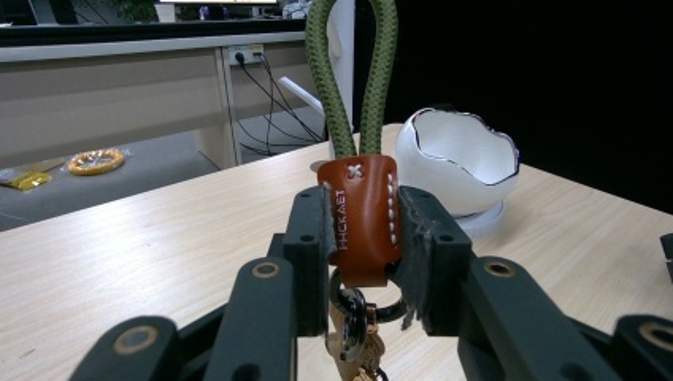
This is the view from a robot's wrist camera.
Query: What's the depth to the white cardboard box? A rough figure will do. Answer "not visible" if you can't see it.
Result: not visible
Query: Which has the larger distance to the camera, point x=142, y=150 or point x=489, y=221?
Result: point x=142, y=150
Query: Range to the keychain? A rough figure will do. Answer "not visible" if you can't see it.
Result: about 94 mm
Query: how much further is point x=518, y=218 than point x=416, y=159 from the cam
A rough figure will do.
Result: about 74 mm
